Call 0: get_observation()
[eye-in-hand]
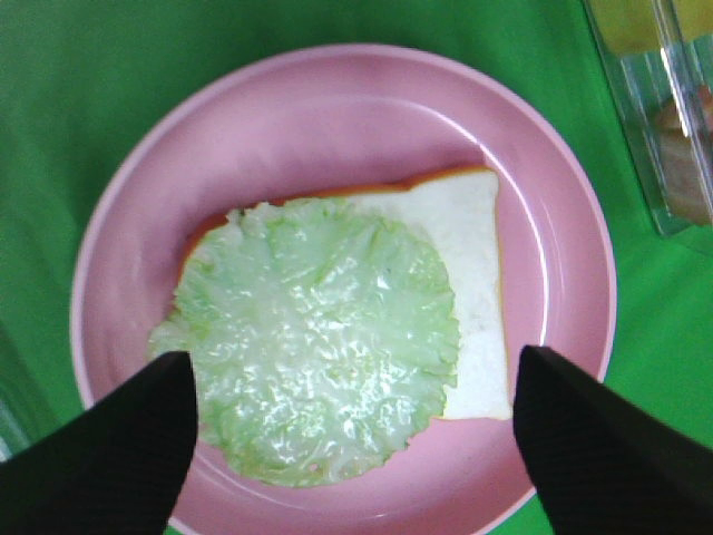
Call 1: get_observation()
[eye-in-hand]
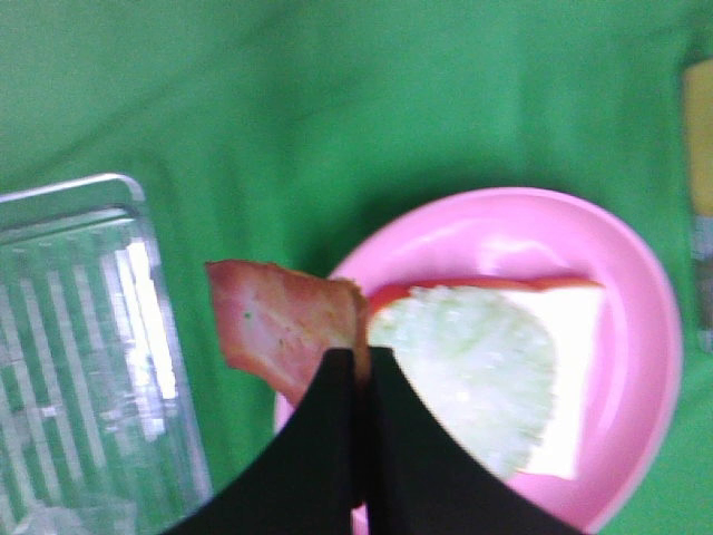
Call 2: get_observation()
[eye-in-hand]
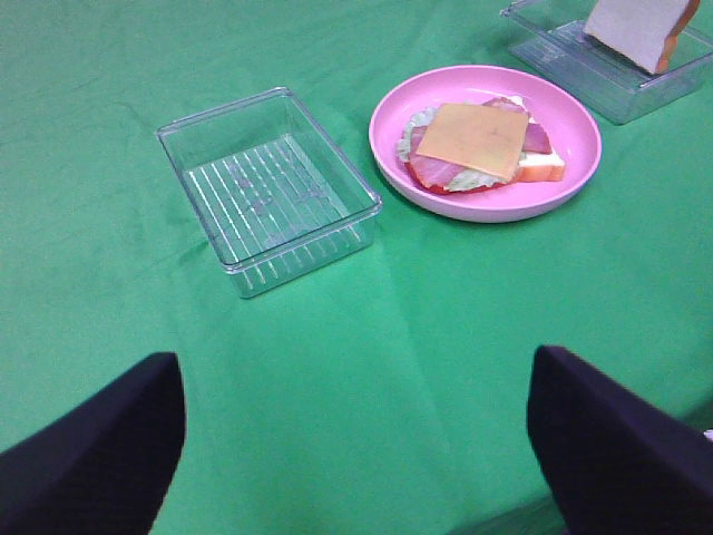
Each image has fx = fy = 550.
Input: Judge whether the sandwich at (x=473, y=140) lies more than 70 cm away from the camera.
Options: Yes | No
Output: No
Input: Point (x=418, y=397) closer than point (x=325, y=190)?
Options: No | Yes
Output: Yes
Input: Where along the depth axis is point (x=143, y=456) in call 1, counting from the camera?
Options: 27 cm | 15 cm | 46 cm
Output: 27 cm
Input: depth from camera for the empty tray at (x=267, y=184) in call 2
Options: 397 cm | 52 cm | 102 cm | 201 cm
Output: 52 cm
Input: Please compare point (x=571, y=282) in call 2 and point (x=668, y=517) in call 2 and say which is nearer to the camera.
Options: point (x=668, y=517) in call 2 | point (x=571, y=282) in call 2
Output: point (x=668, y=517) in call 2
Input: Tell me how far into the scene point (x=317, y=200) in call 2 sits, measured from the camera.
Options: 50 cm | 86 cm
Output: 50 cm
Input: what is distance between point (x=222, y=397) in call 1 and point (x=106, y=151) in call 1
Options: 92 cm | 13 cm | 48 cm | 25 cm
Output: 13 cm
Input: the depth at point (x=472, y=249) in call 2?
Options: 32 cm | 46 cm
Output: 46 cm
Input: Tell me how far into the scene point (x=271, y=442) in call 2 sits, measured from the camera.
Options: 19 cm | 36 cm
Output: 36 cm
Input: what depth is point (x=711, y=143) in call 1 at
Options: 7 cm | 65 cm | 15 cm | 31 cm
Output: 31 cm
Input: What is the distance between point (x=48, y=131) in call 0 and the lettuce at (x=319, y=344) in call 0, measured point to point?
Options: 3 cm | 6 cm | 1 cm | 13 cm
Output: 13 cm
